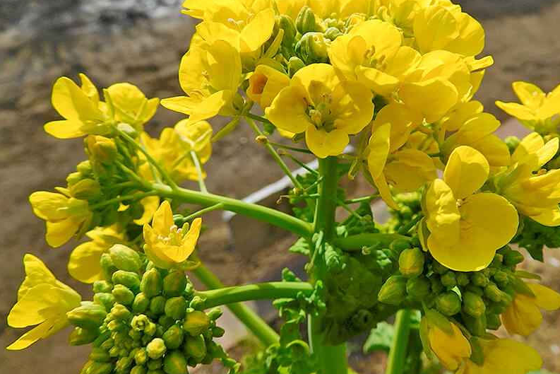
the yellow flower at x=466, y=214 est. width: 2.0 cm
